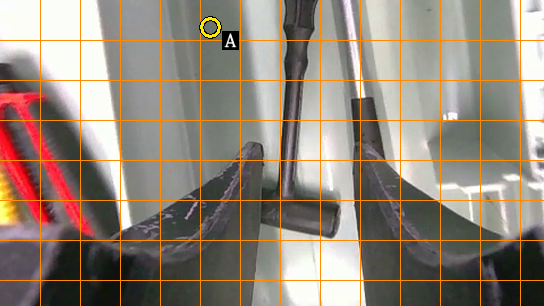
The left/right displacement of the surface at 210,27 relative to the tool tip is 2.7 inches to the left.
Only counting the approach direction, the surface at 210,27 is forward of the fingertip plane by 6.1 inches.
